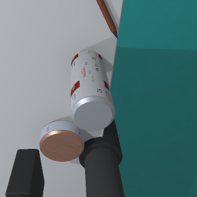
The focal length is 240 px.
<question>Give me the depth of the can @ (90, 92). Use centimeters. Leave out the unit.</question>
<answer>27.7</answer>
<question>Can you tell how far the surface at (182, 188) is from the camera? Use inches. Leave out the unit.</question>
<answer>84.3</answer>
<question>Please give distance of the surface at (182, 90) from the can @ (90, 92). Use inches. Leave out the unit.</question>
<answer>53.7</answer>
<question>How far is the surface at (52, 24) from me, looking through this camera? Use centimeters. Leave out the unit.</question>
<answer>34.9</answer>
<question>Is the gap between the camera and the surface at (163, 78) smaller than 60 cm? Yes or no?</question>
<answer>No</answer>
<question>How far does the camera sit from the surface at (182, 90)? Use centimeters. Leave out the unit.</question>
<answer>153.9</answer>
